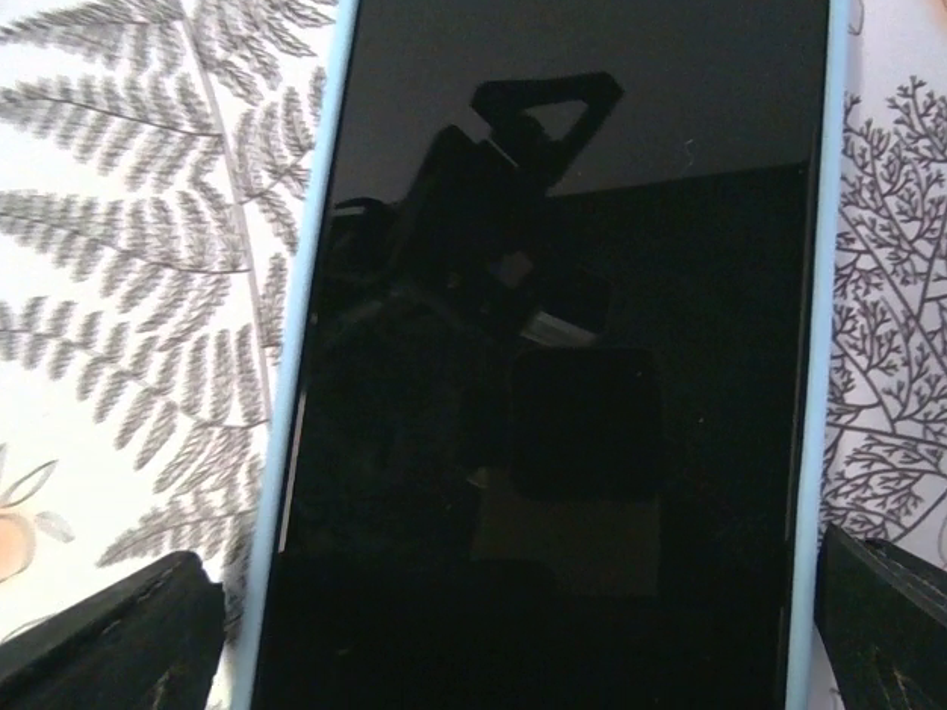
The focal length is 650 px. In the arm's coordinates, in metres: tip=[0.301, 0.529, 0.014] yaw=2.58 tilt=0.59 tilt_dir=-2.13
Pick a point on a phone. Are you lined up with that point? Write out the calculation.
Phone: pixel (534, 547)
Spot straight below the gripper: (530, 582)
Error right in the picture: about 0.001 m
Error up in the picture: about 0.004 m
Picture right, in the arm's axes = (cos(yaw), sin(yaw)) = (cos(2.58), sin(2.58)) = (-0.846, 0.533)
Picture up, in the arm's axes = (-sin(yaw), cos(yaw)) = (-0.533, -0.846)
Move = error right * picture right + error up * picture up = 0.001 * (-0.846, 0.533) + 0.004 * (-0.533, -0.846) = (-0.003, -0.003) m
Target = tip + move = (0.301, 0.529) + (-0.003, -0.003) = (0.298, 0.526) m
Length of the move = sqrt((-0.003)^2 + (-0.003)^2) = 0.004 m
Lined up (within 0.02 m)? 0.004 < 0.02, so yes
